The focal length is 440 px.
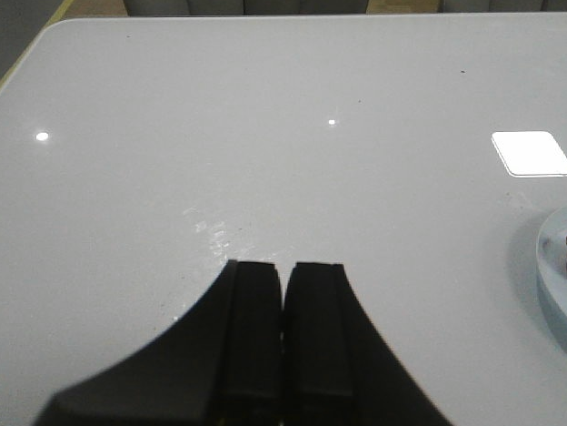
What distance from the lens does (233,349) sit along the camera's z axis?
83mm

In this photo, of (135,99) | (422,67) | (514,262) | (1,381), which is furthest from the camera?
(422,67)

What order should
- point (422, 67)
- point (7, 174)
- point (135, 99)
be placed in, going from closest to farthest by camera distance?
point (7, 174) → point (135, 99) → point (422, 67)

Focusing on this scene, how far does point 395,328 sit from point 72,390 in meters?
0.327

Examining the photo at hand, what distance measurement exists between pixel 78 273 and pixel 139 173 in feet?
0.437

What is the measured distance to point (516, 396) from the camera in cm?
32.7

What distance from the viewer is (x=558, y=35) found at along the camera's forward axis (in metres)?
0.701

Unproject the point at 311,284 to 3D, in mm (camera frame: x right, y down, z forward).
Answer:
(7, 17, 107)

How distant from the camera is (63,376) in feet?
1.119

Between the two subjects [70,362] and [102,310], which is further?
[102,310]

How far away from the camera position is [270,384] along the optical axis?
7.4cm

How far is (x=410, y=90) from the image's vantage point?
1.963 ft

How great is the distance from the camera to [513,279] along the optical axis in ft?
1.289

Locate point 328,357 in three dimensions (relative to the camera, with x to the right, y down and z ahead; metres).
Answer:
(0.008, 0.026, 0.081)

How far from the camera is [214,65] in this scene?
0.650m

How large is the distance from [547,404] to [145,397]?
0.347 meters

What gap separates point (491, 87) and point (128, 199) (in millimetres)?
488

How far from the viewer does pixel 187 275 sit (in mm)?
400

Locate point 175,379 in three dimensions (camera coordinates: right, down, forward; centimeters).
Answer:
(-1.6, 2.5, 7.0)

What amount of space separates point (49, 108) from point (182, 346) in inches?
23.44

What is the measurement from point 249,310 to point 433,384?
28.6 cm

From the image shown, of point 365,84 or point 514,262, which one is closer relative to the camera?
point 514,262
